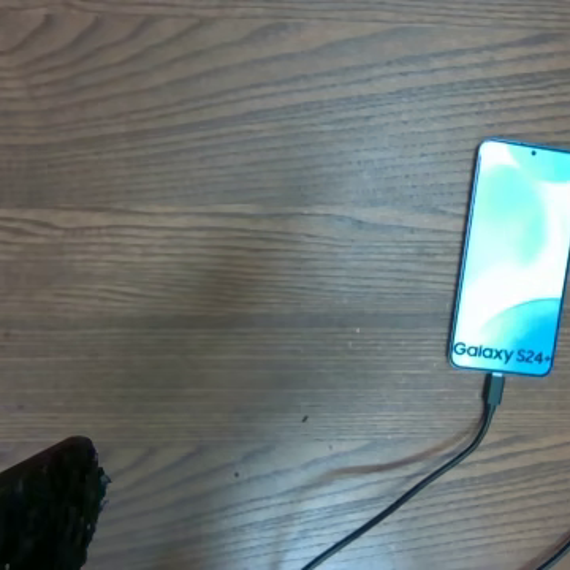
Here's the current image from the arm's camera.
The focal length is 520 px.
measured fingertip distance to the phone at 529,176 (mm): 303
